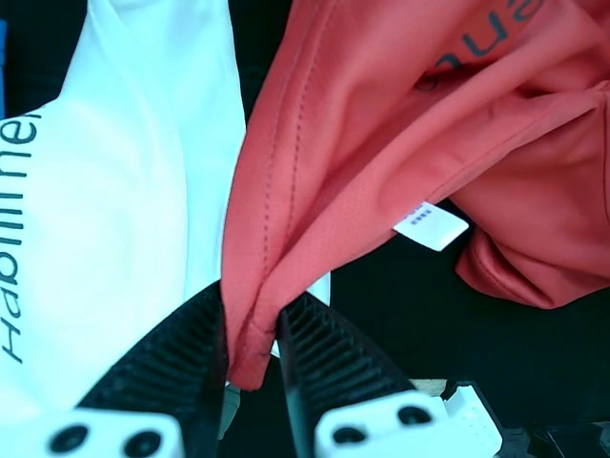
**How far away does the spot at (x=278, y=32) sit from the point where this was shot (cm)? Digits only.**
20.2

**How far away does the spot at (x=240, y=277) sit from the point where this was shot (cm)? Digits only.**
12.0

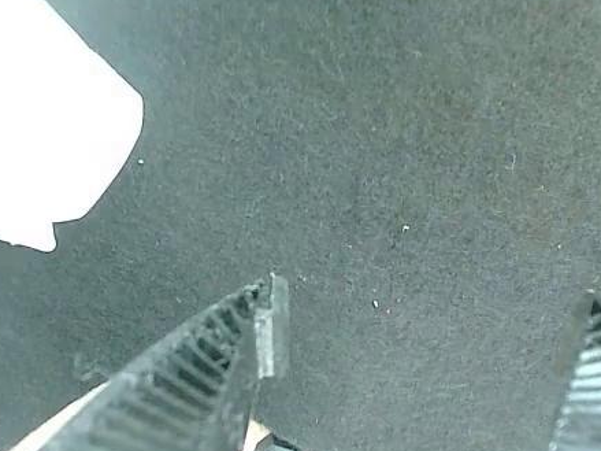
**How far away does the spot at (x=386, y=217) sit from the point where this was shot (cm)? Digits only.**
20.3

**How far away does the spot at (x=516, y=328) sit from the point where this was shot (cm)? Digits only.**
21.7

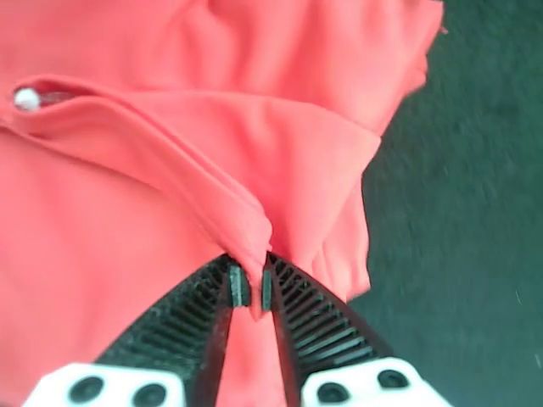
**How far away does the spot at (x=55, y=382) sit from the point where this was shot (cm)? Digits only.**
7.3

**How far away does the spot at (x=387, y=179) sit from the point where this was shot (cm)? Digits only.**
18.8

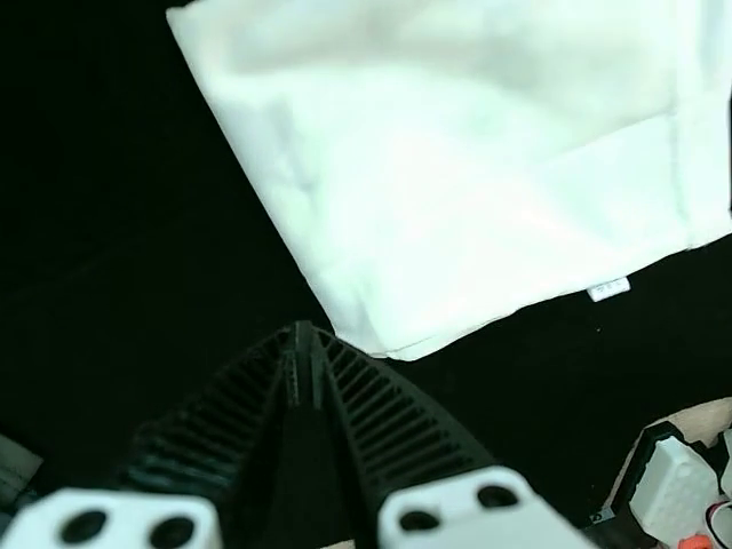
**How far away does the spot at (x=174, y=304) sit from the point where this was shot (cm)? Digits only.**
23.7

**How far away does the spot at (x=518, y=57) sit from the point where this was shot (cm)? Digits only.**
20.0

